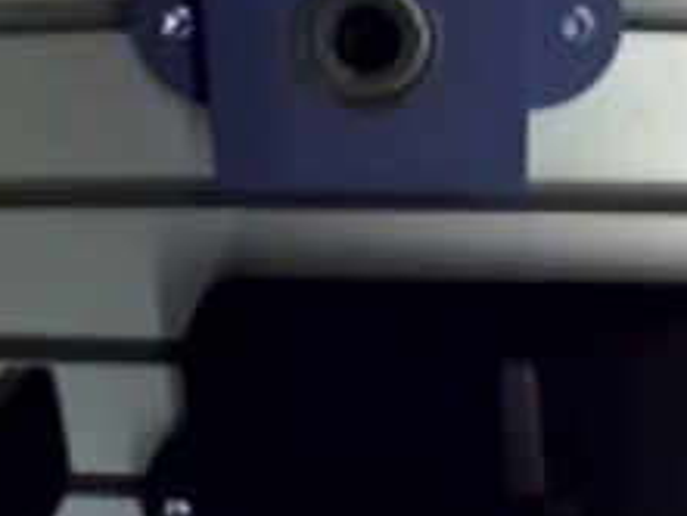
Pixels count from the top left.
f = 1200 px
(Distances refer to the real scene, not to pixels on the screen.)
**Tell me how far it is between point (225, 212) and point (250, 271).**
Roughly 18 millimeters

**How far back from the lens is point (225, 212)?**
Roughly 320 millimeters

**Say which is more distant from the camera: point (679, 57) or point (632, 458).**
Point (632, 458)

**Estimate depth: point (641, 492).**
Roughly 338 millimeters

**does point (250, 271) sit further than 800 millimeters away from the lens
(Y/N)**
N

